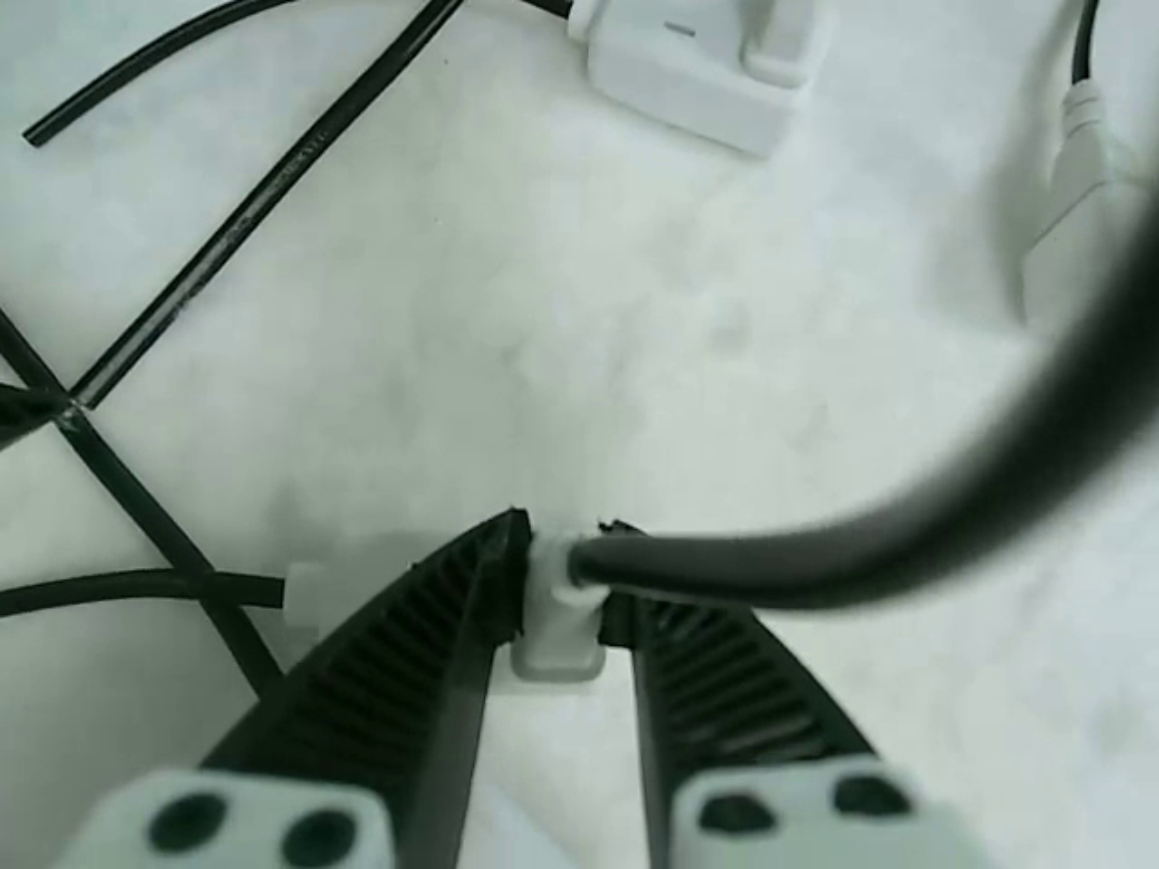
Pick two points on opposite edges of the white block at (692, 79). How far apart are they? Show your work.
Physical size ≈ 4.6 cm
Edge pixels: (589, 79), (812, 79)
Size in the image = 812 - 589 = 223 px
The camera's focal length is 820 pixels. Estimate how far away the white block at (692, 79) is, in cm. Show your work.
Distance from the camera = focal length · physical size / size in the image = 820 · 4.6 / 223 = 16.9 cm
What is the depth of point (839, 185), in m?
0.18
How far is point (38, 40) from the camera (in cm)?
17.3
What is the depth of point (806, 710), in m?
0.09
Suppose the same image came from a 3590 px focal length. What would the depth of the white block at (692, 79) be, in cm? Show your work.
Distance from the camera = focal length · physical size / size in the image = 3590 · 4.6 / 223 = 74.1 cm
